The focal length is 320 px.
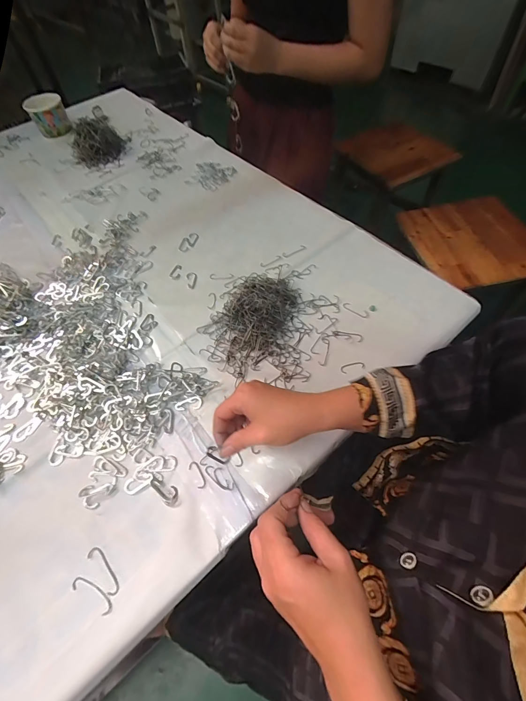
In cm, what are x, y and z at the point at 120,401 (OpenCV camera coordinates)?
(-19.6, 7.0, 43.5)

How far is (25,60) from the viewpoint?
4.897 feet

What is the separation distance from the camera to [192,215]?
0.660m

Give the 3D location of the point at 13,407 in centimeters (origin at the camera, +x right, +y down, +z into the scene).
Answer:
(-35.8, 8.2, 45.6)

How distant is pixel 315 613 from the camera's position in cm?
22.3

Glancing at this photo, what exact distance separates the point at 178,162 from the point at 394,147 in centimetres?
77.3

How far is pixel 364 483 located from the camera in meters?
0.449

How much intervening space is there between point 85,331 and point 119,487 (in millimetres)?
253

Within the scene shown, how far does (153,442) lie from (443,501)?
12.99 inches

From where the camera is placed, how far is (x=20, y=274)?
611 millimetres

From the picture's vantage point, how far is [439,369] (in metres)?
0.314

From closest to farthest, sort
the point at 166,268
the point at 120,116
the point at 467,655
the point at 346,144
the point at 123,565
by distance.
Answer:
the point at 467,655 → the point at 123,565 → the point at 166,268 → the point at 120,116 → the point at 346,144

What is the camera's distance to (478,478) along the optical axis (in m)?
0.244

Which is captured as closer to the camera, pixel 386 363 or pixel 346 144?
pixel 386 363

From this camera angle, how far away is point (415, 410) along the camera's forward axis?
309 mm

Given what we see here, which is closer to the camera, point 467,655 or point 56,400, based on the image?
point 467,655

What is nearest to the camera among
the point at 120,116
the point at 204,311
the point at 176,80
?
the point at 204,311

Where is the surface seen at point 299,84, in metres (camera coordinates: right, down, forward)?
(0.078, -0.573, 0.683)

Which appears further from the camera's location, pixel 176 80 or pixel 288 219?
pixel 176 80

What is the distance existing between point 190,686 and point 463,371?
3.896 feet

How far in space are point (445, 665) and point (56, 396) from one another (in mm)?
494

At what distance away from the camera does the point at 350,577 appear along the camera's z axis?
24.1cm

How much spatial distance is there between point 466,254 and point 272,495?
787mm
